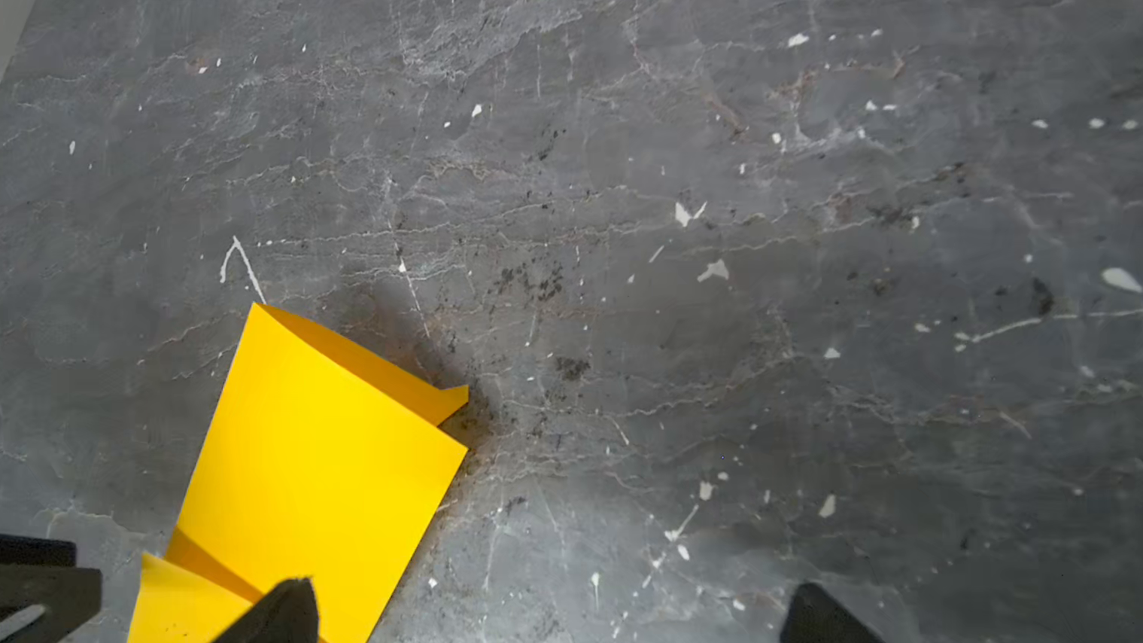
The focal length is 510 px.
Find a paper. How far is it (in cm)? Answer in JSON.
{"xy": [327, 463], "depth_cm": 19.3}
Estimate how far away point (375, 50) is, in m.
0.273
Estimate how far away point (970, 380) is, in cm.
15.2
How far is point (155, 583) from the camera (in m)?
0.211
